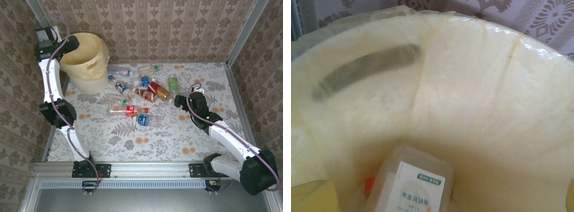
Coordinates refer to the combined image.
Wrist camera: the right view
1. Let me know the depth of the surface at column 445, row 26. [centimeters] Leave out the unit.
19.4
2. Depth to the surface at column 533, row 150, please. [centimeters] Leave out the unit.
27.2
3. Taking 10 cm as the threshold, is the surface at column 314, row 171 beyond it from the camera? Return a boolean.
true
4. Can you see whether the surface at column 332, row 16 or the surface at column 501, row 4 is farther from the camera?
surface at column 332, row 16
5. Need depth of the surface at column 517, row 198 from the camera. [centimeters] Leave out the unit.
30.6
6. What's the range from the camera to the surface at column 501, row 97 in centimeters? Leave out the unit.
25.3
